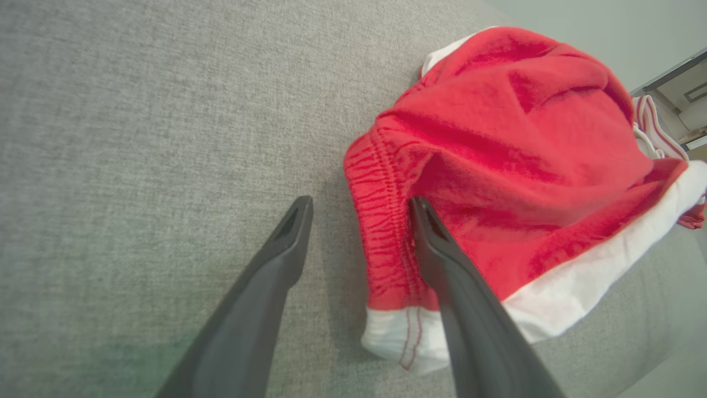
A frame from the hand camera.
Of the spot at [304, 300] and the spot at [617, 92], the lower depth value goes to the spot at [304, 300].
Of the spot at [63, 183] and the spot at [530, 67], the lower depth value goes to the spot at [63, 183].
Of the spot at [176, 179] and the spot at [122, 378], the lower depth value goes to the spot at [122, 378].
